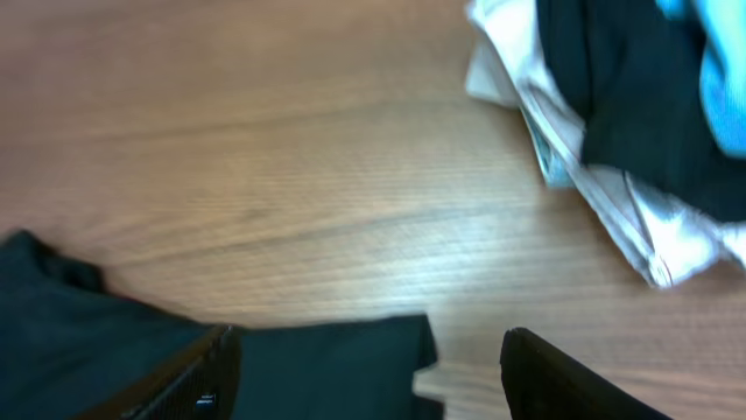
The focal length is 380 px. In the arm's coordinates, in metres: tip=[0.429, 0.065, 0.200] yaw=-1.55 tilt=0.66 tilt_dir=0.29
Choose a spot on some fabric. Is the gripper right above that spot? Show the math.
Fabric: at (729, 121)
Going straight down, the gripper lands at: (425, 305)
Offset right in the picture ≈ 0.148 m
Offset up in the picture ≈ 0.089 m
Picture right, in the arm's axes = (cos(yaw), sin(yaw)) = (cos(-1.55), sin(-1.55)) = (0.021, -1.000)
Picture up, in the arm's axes = (-sin(yaw), cos(yaw)) = (1.000, 0.021)
Move = offset right × picture right + offset up × picture up = 0.148 × (0.021, -1.000) + 0.089 × (1.000, 0.021) = (0.092, -0.146) m
New position = tip + move = (0.429, 0.065) + (0.092, -0.146) = (0.521, -0.081) m
Length of the move = √(0.092² + (-0.146)²) = 0.173 m
Lined up (within 0.02 m)? 0.173 ≥ 0.02, so no
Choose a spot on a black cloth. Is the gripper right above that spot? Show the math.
Black cloth: at (623, 54)
Going straight down, the gripper lands at: (425, 305)
Offset right in the picture ≈ 0.110 m
Offset up in the picture ≈ 0.130 m
Picture right, in the arm's axes = (cos(yaw), sin(yaw)) = (cos(-1.55), sin(-1.55)) = (0.021, -1.000)
Picture up, in the arm's axes = (-sin(yaw), cos(yaw)) = (1.000, 0.021)
Move = offset right × picture right + offset up × picture up = 0.110 × (0.021, -1.000) + 0.130 × (1.000, 0.021) = (0.132, -0.107) m
New position = tip + move = (0.429, 0.065) + (0.132, -0.107) = (0.561, -0.042) m
Length of the move = √(0.132² + (-0.107)²) = 0.170 m
Lined up (within 0.02 m)? 0.170 ≥ 0.02, so no
